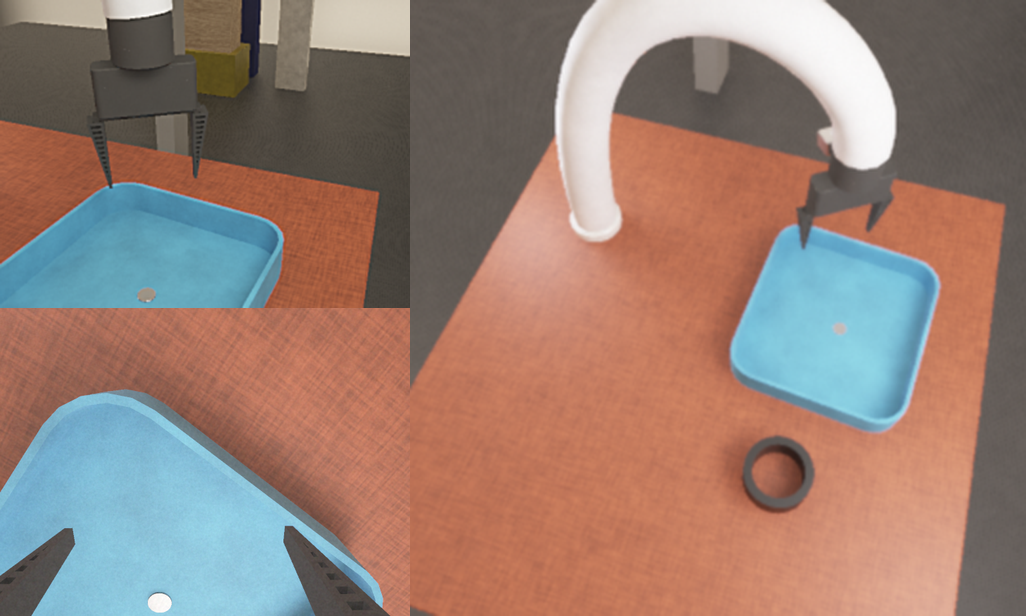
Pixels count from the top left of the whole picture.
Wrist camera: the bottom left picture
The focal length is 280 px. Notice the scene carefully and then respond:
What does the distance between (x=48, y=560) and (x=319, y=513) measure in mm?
206

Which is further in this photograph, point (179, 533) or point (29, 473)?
point (179, 533)

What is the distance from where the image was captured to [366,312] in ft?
0.64

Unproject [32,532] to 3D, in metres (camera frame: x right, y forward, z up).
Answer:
(-0.145, 0.233, -0.059)

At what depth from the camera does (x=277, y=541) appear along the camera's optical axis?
0.24 m

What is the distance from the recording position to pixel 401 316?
198 mm

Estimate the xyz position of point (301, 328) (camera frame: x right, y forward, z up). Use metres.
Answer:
(0.068, 0.198, 0.094)

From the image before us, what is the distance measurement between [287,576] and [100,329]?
253mm

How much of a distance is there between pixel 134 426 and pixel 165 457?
1.27 inches

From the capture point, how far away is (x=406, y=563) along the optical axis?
0.26 meters

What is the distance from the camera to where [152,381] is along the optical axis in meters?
0.20

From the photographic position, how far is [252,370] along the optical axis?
0.20 meters

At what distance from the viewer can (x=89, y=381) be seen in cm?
20.3

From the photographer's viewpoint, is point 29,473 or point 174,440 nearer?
point 29,473

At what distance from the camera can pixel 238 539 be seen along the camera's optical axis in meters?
0.24

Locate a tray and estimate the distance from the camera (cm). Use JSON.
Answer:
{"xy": [153, 523], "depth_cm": 23.5}

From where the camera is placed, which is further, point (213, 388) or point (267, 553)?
point (267, 553)

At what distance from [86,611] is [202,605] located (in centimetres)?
10.9

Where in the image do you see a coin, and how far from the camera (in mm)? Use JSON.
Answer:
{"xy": [159, 602], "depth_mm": 257}
